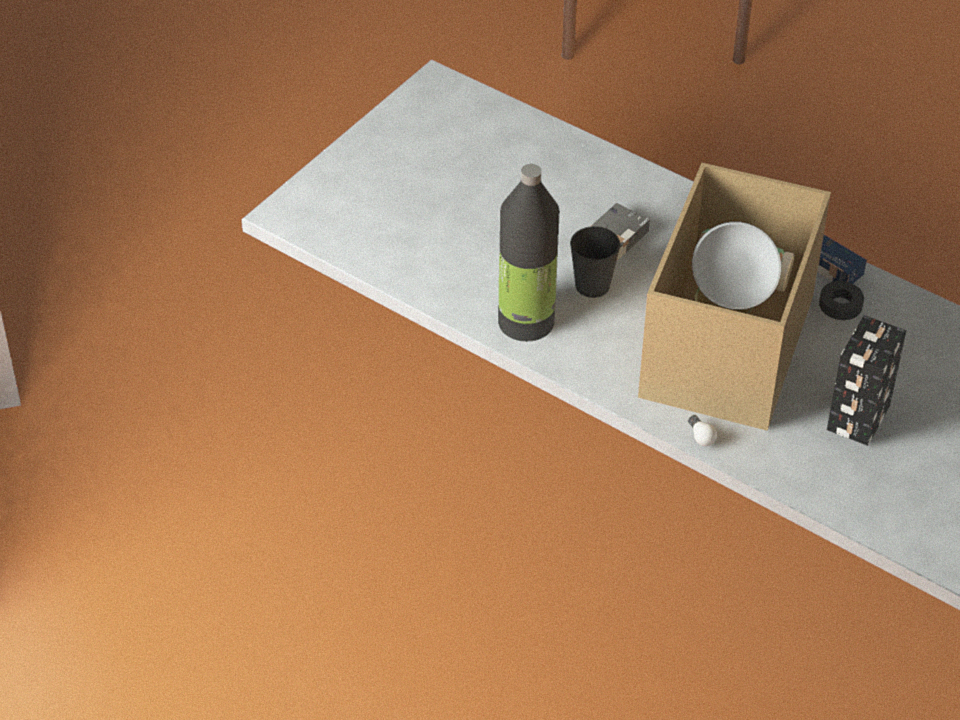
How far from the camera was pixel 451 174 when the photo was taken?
140.00 inches

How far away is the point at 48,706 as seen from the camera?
11.672ft

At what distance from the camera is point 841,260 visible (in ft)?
11.060

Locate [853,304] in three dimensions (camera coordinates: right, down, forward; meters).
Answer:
(0.581, -0.086, 3.325)

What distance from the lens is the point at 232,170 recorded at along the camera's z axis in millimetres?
4488

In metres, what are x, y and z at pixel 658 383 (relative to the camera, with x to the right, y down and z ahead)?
(0.265, 0.035, 3.174)

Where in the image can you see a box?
(866, 380)

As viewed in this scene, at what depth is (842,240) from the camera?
14.290ft

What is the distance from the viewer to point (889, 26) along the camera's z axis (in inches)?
190.79

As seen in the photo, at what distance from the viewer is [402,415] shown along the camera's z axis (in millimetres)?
4014

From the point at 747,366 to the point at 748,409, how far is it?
0.292 feet

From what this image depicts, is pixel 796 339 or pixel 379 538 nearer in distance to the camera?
pixel 796 339

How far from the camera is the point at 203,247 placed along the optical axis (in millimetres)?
4326

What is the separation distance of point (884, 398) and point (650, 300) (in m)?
0.381

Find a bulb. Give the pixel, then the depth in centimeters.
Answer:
(702, 431), 312.4 centimeters

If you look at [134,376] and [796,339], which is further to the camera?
[134,376]

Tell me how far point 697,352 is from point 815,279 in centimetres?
32.7

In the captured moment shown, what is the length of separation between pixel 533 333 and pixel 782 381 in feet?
1.265

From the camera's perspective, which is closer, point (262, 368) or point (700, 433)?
point (700, 433)
